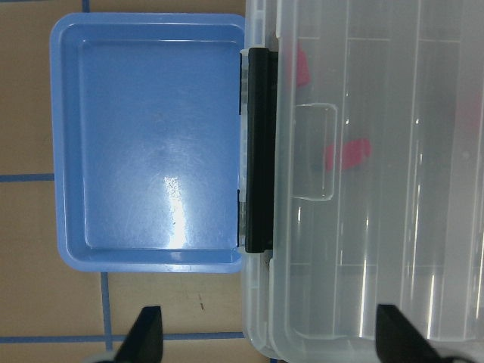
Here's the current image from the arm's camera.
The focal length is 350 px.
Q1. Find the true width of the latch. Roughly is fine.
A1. 3 centimeters.

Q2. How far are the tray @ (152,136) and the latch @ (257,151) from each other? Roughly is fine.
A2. 22 centimeters.

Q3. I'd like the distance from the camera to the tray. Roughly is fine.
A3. 48 centimeters.

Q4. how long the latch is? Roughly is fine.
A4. 18 centimeters.

